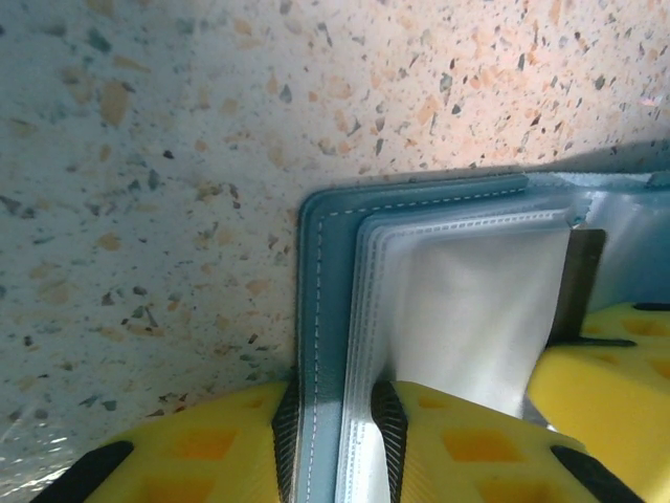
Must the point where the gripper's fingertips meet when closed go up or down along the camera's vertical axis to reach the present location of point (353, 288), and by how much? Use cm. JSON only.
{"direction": "up", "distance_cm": 2.7}

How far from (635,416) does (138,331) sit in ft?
0.339

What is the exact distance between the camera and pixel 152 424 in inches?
2.65

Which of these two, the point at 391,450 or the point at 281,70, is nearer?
the point at 281,70

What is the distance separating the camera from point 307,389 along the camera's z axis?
0.088 metres

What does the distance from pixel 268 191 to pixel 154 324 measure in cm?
3.0

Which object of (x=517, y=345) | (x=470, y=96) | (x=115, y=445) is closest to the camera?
(x=115, y=445)

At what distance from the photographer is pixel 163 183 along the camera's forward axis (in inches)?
2.39

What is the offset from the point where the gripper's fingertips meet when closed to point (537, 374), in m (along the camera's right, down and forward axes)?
(0.054, -0.001, 0.017)

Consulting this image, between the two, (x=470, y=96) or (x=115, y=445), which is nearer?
(x=115, y=445)

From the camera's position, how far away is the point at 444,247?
3.37 inches

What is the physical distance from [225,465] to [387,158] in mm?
59

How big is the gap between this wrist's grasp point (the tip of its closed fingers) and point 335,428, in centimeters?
0.8

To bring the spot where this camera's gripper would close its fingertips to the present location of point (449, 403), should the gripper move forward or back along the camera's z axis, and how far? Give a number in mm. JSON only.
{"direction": "back", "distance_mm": 18}

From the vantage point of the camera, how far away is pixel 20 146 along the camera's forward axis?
5.1cm

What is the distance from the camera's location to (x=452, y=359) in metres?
0.099

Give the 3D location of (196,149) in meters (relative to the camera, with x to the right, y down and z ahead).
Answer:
(-0.021, -0.015, 0.061)

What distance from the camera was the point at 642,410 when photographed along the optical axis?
0.285 feet

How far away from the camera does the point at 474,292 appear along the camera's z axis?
0.093 metres

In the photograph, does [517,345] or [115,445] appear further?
[517,345]

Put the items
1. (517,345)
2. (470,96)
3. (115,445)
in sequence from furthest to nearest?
(517,345) > (470,96) > (115,445)

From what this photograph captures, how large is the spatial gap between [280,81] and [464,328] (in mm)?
68

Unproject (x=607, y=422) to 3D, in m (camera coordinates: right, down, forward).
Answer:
(0.063, 0.040, 0.093)

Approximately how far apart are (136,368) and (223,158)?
0.131 ft

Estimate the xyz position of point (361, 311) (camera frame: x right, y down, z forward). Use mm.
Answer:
(5, 12, 83)

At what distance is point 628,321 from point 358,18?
0.111m

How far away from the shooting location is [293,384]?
0.280 ft
